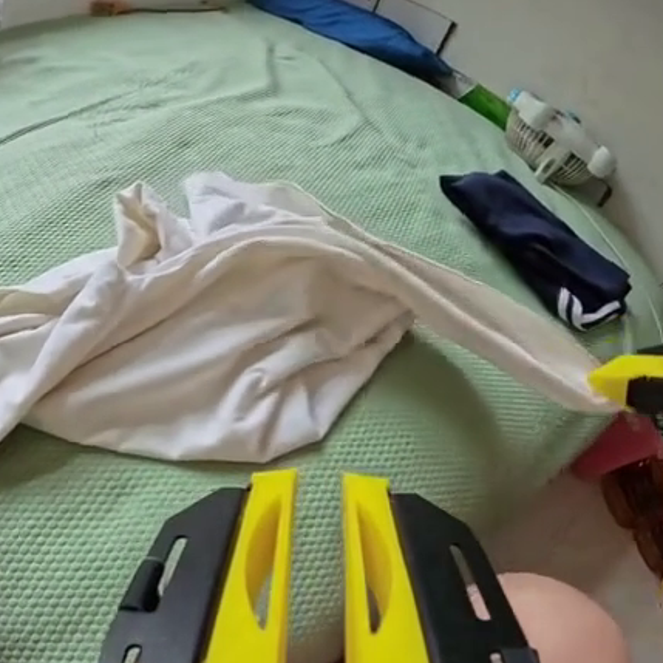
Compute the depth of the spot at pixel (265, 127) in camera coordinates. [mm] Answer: 719 mm
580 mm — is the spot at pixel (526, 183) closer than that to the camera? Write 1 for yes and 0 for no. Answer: 0
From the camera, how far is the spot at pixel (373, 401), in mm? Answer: 416 mm
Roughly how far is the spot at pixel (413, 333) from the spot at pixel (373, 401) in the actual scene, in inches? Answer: 4.3 in
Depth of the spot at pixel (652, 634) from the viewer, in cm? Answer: 93.8 cm
